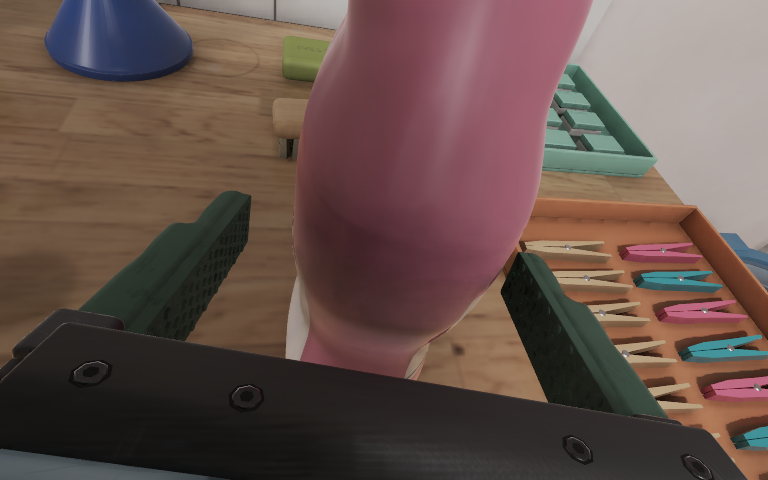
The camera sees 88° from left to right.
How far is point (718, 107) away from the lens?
2.143ft

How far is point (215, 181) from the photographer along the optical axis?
28.8 centimetres

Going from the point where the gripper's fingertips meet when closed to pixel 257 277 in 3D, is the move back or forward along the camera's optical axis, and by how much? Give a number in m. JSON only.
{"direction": "forward", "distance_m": 0.094}

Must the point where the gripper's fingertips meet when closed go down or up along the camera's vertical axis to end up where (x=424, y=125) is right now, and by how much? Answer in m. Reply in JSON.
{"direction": "up", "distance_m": 0.023}

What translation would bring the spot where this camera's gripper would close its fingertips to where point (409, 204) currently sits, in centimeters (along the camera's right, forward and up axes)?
(0.5, -7.6, 0.9)

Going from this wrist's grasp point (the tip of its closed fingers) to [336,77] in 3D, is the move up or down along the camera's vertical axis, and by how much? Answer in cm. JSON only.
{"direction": "up", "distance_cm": 3.7}

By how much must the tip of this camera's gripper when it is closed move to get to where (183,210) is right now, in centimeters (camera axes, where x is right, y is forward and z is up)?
(-13.4, 11.3, 2.2)

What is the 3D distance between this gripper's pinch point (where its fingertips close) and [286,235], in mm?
135

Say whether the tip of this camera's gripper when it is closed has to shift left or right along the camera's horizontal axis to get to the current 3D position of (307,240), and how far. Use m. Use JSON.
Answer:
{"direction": "left", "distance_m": 0.019}

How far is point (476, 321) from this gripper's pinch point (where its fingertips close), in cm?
13.3

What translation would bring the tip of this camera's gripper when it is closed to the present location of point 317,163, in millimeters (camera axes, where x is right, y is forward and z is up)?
(-14, -68, 19)

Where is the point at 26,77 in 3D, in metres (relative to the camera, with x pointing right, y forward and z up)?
(-0.281, 0.314, 0.128)

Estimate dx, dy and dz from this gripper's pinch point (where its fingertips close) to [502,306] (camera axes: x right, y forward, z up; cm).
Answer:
(8.1, 11.9, -4.3)

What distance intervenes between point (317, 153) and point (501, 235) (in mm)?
43

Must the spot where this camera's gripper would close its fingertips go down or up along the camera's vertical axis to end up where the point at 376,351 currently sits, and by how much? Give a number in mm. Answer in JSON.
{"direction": "down", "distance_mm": 33}

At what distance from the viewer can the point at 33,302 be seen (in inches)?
8.25

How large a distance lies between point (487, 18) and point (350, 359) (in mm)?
109

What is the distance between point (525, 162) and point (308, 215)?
0.158ft

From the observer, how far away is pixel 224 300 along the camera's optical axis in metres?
0.23

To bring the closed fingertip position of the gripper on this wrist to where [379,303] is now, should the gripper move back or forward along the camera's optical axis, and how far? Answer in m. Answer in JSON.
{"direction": "back", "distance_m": 0.057}
